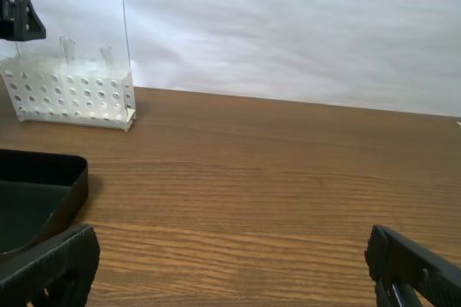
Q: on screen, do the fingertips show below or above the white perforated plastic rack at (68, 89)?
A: below
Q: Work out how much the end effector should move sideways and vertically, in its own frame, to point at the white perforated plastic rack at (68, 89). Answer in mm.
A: left: 255 / down: 38
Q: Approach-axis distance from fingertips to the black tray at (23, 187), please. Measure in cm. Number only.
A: 19.7
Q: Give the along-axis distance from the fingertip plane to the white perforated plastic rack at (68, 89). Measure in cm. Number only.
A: 34.2
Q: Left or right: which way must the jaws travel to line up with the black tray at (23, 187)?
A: left
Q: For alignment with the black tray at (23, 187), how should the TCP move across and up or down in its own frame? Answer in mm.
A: left: 253 / down: 117
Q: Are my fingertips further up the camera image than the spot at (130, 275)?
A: yes
